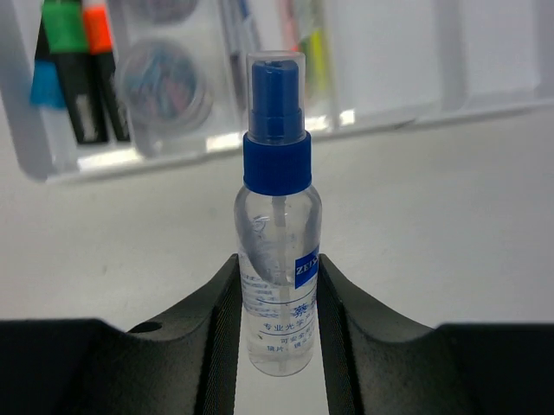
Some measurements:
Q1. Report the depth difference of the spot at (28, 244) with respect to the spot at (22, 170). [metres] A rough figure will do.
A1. 0.05

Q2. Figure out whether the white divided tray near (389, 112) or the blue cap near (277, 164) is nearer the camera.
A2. blue cap

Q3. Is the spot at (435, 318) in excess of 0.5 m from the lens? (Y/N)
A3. N

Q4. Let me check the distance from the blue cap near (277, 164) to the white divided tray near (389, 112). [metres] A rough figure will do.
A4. 0.22

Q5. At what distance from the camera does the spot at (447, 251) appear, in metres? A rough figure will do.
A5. 0.32

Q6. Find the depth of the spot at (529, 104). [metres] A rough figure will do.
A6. 0.30

